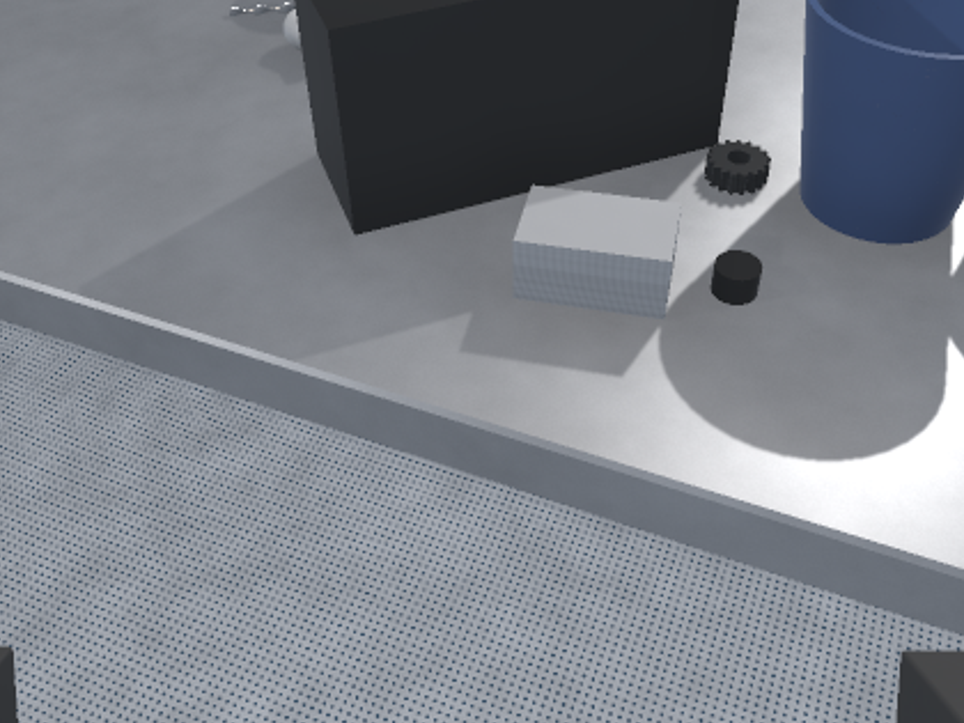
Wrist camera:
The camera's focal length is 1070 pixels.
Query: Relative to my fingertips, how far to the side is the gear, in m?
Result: right: 0.114
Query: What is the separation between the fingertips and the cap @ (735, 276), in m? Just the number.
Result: 0.295
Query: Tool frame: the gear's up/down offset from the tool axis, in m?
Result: up: 0.039
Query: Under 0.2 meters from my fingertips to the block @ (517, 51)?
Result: no
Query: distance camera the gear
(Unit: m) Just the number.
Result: 0.435
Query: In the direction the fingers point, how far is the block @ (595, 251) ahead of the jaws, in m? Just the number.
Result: 0.268
